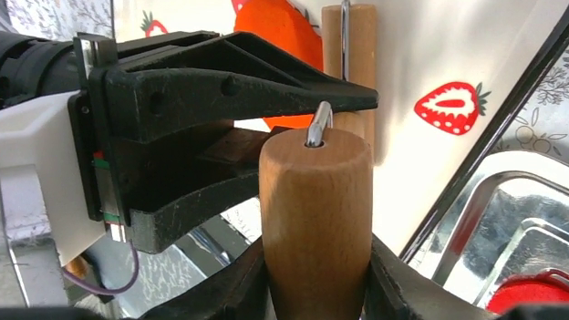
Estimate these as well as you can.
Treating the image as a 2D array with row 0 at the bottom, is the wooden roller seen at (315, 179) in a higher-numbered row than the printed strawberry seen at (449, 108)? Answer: no
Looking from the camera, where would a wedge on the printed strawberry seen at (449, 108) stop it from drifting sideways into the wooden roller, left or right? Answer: left
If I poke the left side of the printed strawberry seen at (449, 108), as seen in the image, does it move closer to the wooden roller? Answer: no
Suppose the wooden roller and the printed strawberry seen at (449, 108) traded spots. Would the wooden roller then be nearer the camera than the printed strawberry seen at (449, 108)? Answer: no
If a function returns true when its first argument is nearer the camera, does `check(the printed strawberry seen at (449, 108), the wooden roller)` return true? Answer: no
